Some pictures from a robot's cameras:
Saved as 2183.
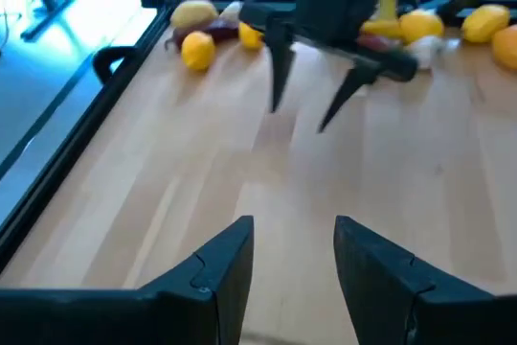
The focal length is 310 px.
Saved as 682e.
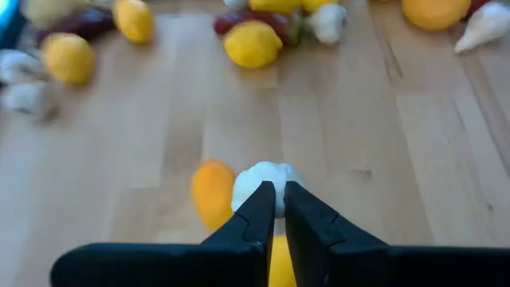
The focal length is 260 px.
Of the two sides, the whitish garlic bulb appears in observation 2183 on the right.
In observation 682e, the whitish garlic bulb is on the left.
